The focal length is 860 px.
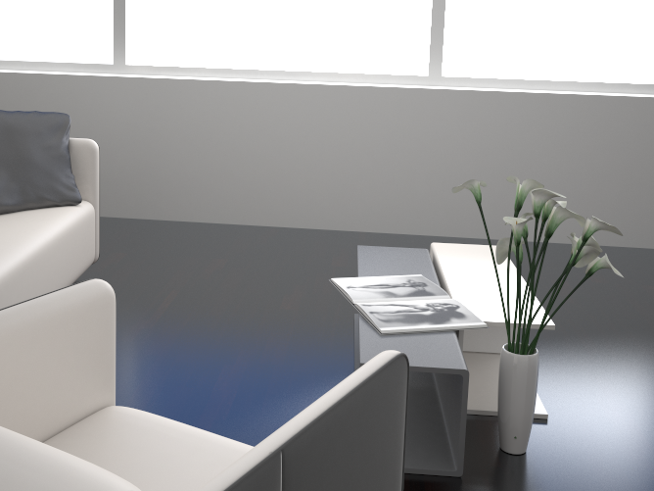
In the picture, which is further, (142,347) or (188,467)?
(142,347)

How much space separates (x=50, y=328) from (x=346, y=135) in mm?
3446

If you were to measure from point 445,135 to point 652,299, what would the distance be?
147cm

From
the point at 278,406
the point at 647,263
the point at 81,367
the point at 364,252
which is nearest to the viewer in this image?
the point at 81,367

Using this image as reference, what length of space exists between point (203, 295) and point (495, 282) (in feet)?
4.48

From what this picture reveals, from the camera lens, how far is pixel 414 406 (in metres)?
2.90

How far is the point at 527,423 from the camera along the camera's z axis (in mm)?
2629

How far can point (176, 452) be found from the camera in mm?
1776

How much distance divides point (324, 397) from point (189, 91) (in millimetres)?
3903

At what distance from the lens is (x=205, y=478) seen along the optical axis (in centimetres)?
169

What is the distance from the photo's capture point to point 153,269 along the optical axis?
168 inches

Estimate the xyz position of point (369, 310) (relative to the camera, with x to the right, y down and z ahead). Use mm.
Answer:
(134, 203, 2819)

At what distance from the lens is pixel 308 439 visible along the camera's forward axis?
51.6 inches

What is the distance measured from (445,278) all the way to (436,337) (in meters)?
0.62

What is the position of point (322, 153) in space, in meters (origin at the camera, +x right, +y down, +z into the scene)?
(-0.03, -0.54, 5.09)

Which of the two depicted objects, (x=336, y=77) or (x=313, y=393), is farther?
(x=336, y=77)

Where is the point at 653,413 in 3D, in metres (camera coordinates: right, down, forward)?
(1.07, 0.54, 2.99)

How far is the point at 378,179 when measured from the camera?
5109mm

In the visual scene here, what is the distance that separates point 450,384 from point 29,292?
61.9 inches

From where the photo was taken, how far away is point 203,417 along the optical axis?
278 cm

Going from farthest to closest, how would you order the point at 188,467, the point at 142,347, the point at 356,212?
1. the point at 356,212
2. the point at 142,347
3. the point at 188,467

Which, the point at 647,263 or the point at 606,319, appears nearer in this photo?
the point at 606,319

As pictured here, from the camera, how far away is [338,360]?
328 cm
